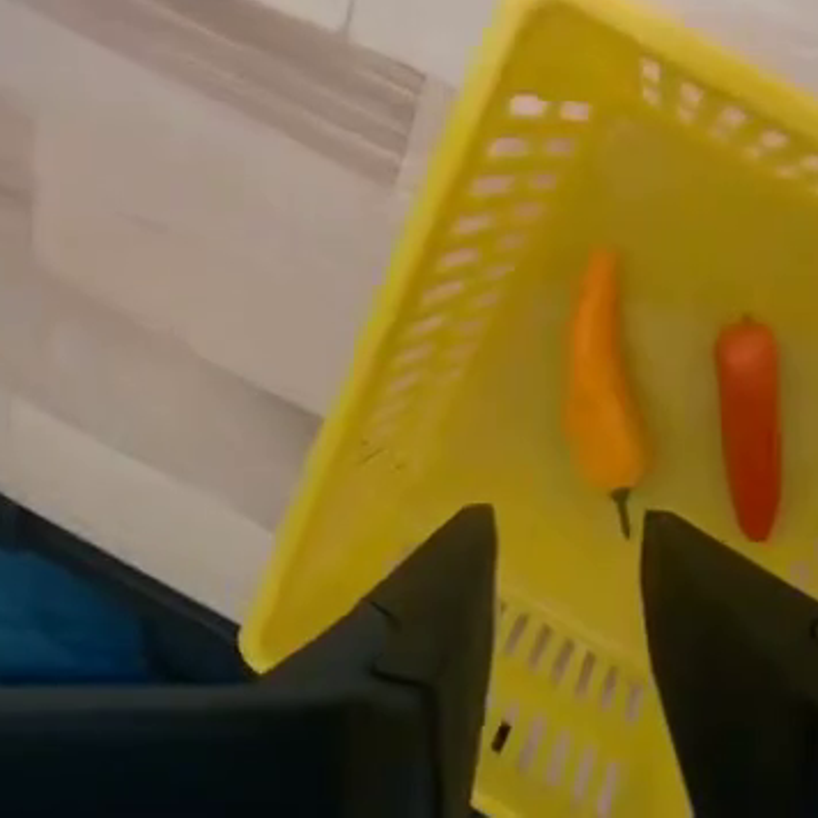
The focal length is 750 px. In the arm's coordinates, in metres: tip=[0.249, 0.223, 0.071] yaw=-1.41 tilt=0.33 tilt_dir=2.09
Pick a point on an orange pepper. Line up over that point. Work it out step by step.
Orange pepper: pixel (600, 387)
Going straight down, the gripper lands at: (647, 356)
Error right in the picture ≈ -0.009 m
Error up in the picture ≈ -0.006 m
Picture right, in the arm's axes = (cos(yaw), sin(yaw)) = (cos(-1.41), sin(-1.41)) = (0.160, -0.987)
Picture up, in the arm's axes = (-sin(yaw), cos(yaw)) = (0.987, 0.160)
Move = error right × picture right + error up × picture up = -0.009 × (0.160, -0.987) + (-0.006) × (0.987, 0.160) = (-0.007, 0.008) m
Target = tip + move = (0.249, 0.223) + (-0.007, 0.008) = (0.242, 0.231) m
Distance to move = √((-0.007)² + 0.008²) = 0.011 m
Already lined up (within 0.02 m)? 0.011 < 0.02, so yes
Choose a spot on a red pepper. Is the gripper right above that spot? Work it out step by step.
Red pepper: pixel (750, 423)
Going straight down, the gripper lands at: (647, 356)
Error right in the picture ≈ 0.024 m
Error up in the picture ≈ -0.008 m
Picture right, in the arm's axes = (cos(yaw), sin(yaw)) = (cos(-1.41), sin(-1.41)) = (0.160, -0.987)
Picture up, in the arm's axes = (-sin(yaw), cos(yaw)) = (0.987, 0.160)
Move = error right × picture right + error up × picture up = 0.024 × (0.160, -0.987) + (-0.008) × (0.987, 0.160) = (-0.004, -0.025) m
Target = tip + move = (0.249, 0.223) + (-0.004, -0.025) = (0.245, 0.198) m
Distance to move = √((-0.004)² + (-0.025)²) = 0.025 m
Lined up (within 0.02 m)? 0.025 ≥ 0.02, so no
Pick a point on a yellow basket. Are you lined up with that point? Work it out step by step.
Yellow basket: pixel (456, 290)
Going straight down, the gripper lands at: (647, 356)
Error right in the picture ≈ -0.034 m
Error up in the picture ≈ 0.022 m
Picture right, in the arm's axes = (cos(yaw), sin(yaw)) = (cos(-1.41), sin(-1.41)) = (0.160, -0.987)
Picture up, in the arm's axes = (-sin(yaw), cos(yaw)) = (0.987, 0.160)
Move = error right × picture right + error up × picture up = -0.034 × (0.160, -0.987) + 0.022 × (0.987, 0.160) = (0.016, 0.037) m
Target = tip + move = (0.249, 0.223) + (0.016, 0.037) = (0.265, 0.260) m
Distance to move = √(0.016² + 0.037²) = 0.040 m
Lined up (within 0.02 m)? 0.040 ≥ 0.02, so no
